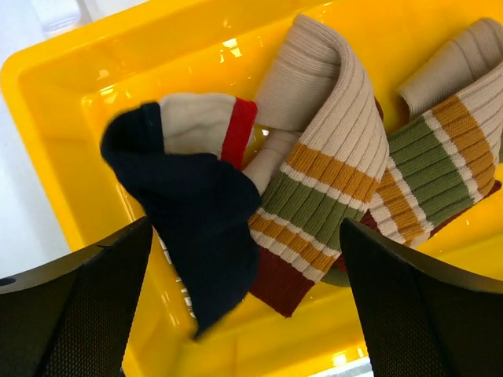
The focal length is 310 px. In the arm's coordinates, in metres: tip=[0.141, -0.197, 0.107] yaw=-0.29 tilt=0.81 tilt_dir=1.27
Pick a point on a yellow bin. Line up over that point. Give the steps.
Yellow bin: pixel (79, 157)
Going straight down, the gripper lands at: (245, 215)
Error right in the picture ≈ -0.112 m
Error up in the picture ≈ 0.037 m
Picture right, in the arm's axes = (cos(yaw), sin(yaw)) = (cos(-0.29), sin(-0.29)) = (0.958, -0.286)
Picture up, in the arm's axes = (-sin(yaw), cos(yaw)) = (0.286, 0.958)
Move = error right × picture right + error up × picture up = -0.112 × (0.958, -0.286) + 0.037 × (0.286, 0.958) = (-0.097, 0.067) m
Goal = tip + move = (0.141, -0.197) + (-0.097, 0.067) = (0.044, -0.130) m
Length of the move = √((-0.097)² + 0.067²) = 0.118 m
Lined up before the move (within 0.02 m)? 0.118 ≥ 0.02, so no
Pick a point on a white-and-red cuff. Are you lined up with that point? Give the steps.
White-and-red cuff: pixel (201, 124)
Going straight down, the gripper lands at: (245, 215)
Error right in the picture ≈ -0.030 m
Error up in the picture ≈ 0.059 m
Picture right, in the arm's axes = (cos(yaw), sin(yaw)) = (cos(-0.29), sin(-0.29)) = (0.958, -0.286)
Picture up, in the arm's axes = (-sin(yaw), cos(yaw)) = (0.286, 0.958)
Move = error right × picture right + error up × picture up = -0.030 × (0.958, -0.286) + 0.059 × (0.286, 0.958) = (-0.012, 0.065) m
Goal = tip + move = (0.141, -0.197) + (-0.012, 0.065) = (0.129, -0.132) m
Length of the move = √((-0.012)² + 0.065²) = 0.066 m
Lined up (within 0.02 m)? 0.066 ≥ 0.02, so no
